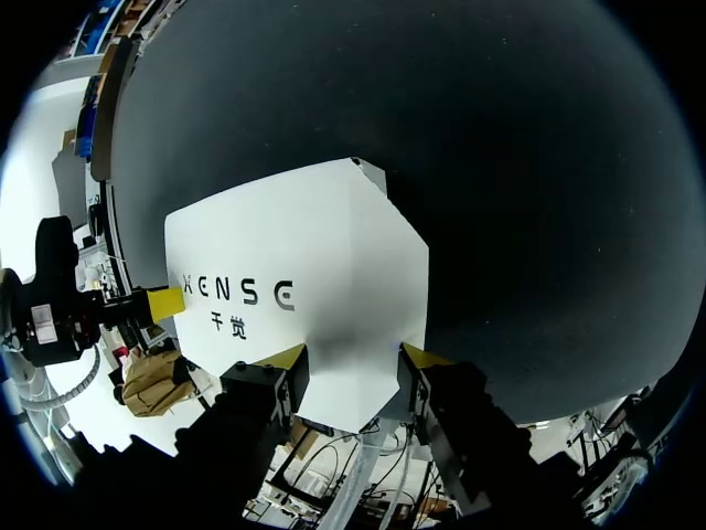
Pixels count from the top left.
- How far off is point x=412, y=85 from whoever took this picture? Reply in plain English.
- The camera depth at point x=412, y=85 is 10.2 centimeters.
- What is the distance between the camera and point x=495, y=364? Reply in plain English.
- The camera sees point x=495, y=364 at a depth of 13.4 centimeters.
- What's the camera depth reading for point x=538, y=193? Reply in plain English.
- Point x=538, y=193 sits 9.5 centimeters from the camera.
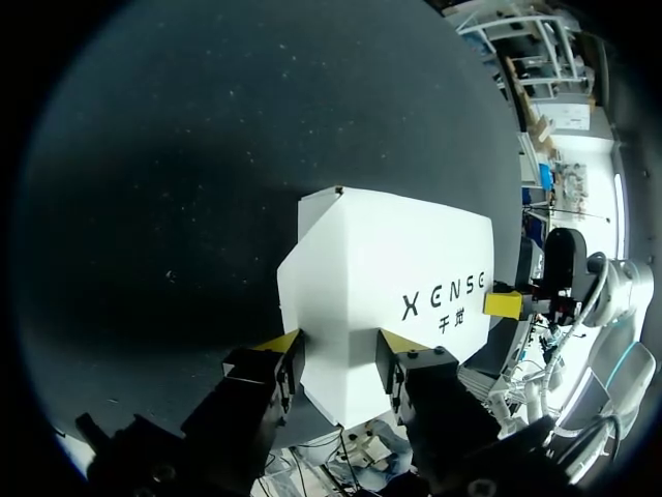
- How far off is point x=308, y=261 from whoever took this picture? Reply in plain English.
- The camera depth at point x=308, y=261 is 11.1 centimeters.
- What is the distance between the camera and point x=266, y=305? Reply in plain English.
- The camera sees point x=266, y=305 at a depth of 11.7 centimeters.
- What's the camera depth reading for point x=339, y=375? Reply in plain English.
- Point x=339, y=375 sits 11.1 centimeters from the camera.
